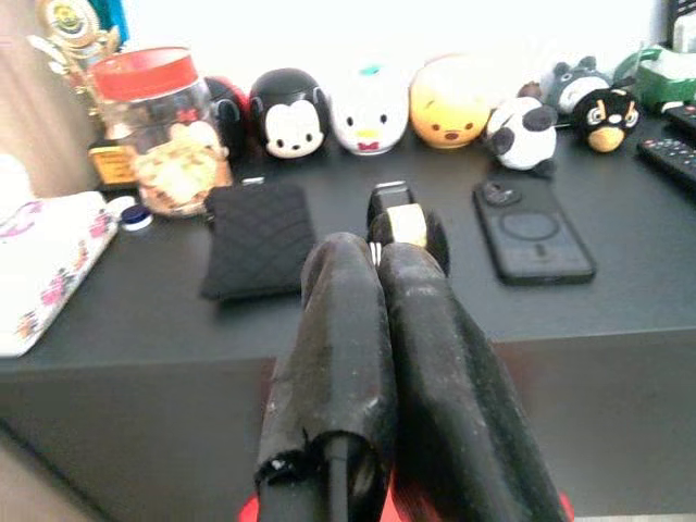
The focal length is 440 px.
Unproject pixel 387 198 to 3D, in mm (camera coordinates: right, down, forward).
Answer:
(35, -50, 374)

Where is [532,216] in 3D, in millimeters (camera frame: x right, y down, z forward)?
(176, -38, 414)

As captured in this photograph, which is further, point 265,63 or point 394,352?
point 265,63

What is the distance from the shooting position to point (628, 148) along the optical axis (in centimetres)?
52.4

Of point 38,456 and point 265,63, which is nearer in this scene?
point 38,456

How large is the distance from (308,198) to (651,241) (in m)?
0.341

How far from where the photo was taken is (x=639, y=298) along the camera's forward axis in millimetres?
337

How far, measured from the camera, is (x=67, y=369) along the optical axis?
34.9 centimetres

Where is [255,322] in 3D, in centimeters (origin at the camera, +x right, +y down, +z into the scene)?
(-7.5, 5.4, 36.2)

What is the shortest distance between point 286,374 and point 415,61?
629 millimetres

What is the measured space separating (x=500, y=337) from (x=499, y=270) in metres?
0.069

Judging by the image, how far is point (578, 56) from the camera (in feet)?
1.987

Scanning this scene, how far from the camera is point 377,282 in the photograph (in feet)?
0.241

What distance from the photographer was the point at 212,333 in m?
0.357

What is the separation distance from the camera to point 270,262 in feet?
1.282

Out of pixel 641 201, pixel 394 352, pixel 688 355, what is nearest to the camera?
pixel 394 352

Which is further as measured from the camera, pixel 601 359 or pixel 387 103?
pixel 387 103

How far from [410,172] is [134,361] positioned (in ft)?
1.175

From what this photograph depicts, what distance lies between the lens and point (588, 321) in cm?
32.7

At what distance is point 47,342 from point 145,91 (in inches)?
9.61

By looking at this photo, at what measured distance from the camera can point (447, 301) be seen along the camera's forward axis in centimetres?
6.9

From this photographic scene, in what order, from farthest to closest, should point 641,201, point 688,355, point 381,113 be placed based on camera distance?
point 381,113
point 641,201
point 688,355

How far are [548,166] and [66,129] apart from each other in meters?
0.589
